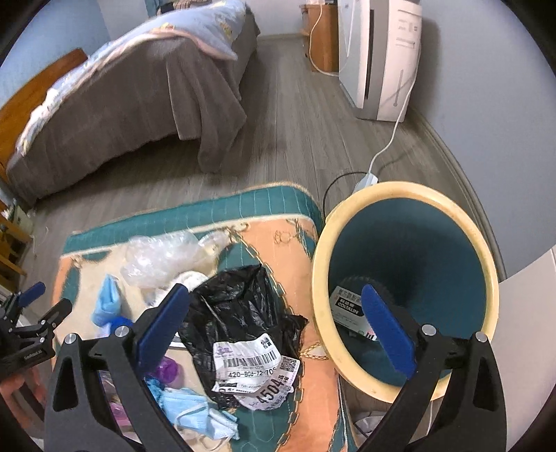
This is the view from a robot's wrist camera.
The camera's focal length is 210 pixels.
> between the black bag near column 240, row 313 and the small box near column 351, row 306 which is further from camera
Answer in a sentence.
Comparing how far the black bag near column 240, row 313 and the small box near column 351, row 306 are from the camera, the farther is the small box.
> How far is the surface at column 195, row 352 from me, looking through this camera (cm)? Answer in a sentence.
Seen from the camera, the surface at column 195, row 352 lies at a depth of 17cm.
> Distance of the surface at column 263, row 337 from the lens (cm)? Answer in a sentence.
In camera coordinates, the surface at column 263, row 337 has a depth of 17cm.
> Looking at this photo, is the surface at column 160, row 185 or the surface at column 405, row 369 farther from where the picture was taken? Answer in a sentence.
Out of the surface at column 160, row 185 and the surface at column 405, row 369, the one further from the camera is the surface at column 160, row 185.
